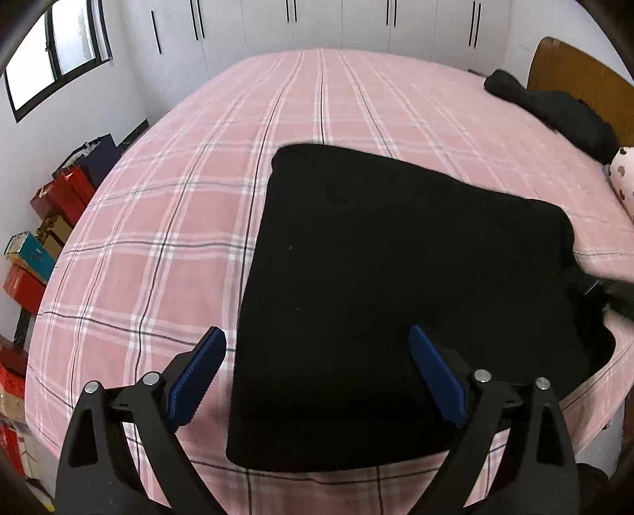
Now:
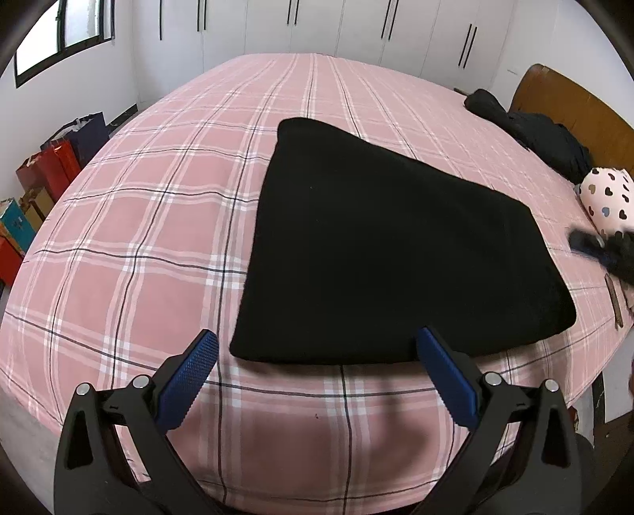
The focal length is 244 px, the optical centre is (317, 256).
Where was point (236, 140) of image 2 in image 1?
[241, 164]
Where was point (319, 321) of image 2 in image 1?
[350, 420]
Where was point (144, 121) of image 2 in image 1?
[142, 148]
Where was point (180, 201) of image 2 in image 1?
[182, 255]
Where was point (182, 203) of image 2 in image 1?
[184, 258]
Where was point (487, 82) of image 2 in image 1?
[500, 59]
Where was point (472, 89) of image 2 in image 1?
[490, 70]
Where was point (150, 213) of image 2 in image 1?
[150, 274]
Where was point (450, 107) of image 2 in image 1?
[473, 92]
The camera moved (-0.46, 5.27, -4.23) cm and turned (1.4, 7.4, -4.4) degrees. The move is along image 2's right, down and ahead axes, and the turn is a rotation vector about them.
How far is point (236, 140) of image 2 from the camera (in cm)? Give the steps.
In image 1: (241, 164)
Lens distortion: too large to triangulate
Depth: about 30.8 cm
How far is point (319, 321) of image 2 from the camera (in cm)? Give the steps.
In image 1: (350, 420)
Lens distortion: too large to triangulate
Depth: about 15.3 cm
